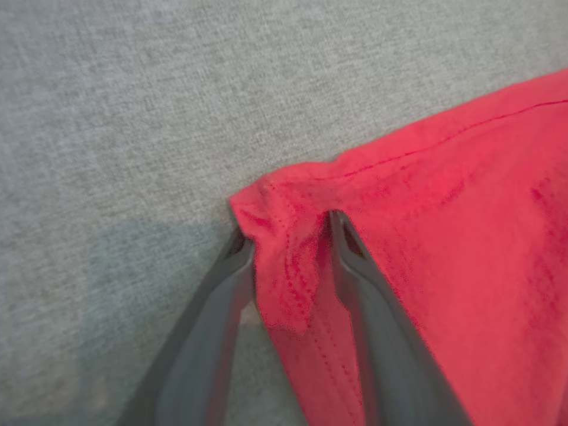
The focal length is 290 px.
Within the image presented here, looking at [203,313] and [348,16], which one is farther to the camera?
[348,16]

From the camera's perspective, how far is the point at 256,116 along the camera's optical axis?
9.5 centimetres

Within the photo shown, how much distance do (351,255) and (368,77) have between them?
0.069m

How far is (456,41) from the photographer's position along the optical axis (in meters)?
0.120

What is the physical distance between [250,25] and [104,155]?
65mm

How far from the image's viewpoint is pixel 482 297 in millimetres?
110

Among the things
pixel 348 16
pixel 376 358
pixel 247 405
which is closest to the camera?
pixel 376 358

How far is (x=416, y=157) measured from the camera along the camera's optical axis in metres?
0.108

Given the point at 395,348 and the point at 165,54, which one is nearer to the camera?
the point at 395,348

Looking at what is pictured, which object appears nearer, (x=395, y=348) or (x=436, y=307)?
(x=395, y=348)

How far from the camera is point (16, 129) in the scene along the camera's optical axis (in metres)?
0.078

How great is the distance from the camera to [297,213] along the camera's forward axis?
0.095 meters

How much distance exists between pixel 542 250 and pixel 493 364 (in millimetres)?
55

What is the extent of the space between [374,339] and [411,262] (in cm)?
4.8

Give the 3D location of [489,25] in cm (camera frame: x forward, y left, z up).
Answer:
(12.6, -9.6, 8.8)

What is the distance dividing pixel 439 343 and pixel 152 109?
12.6 centimetres

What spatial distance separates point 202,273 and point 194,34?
0.078 meters

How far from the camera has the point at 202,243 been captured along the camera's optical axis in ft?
0.286

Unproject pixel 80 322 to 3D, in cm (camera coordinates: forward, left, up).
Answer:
(7.8, 5.5, -3.0)

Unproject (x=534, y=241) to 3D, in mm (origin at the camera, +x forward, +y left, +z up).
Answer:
(121, -109, -13)

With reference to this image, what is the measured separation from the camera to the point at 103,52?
8.5 centimetres

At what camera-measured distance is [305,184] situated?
0.315 feet

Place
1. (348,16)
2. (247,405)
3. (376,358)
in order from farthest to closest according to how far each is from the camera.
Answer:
(348,16) > (247,405) > (376,358)
